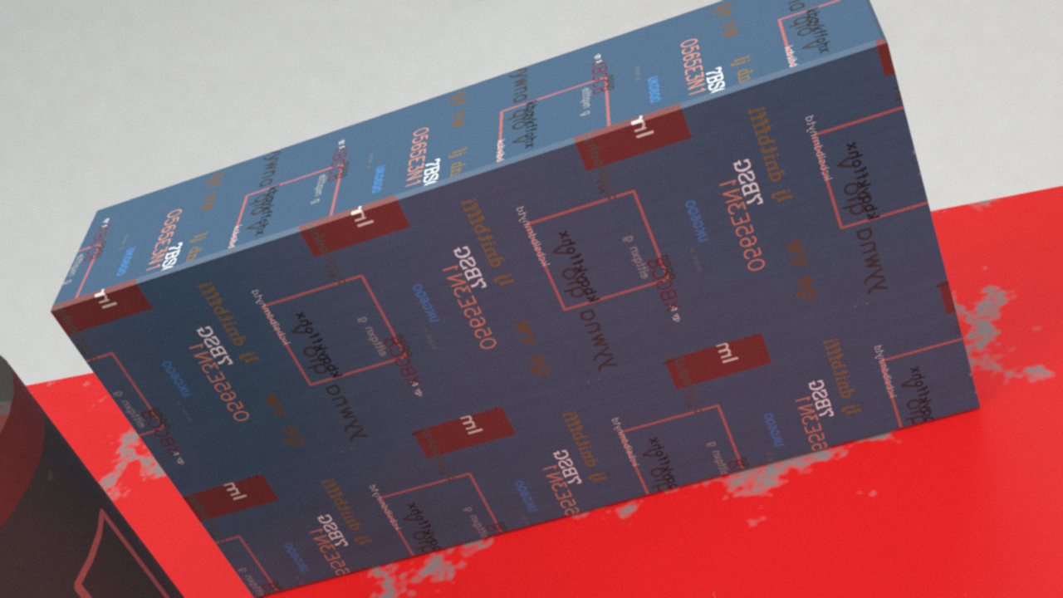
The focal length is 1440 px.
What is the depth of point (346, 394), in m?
0.305
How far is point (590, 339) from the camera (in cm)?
29.6
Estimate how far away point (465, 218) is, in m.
0.279
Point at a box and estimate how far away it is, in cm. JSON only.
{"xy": [532, 294], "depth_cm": 28.9}
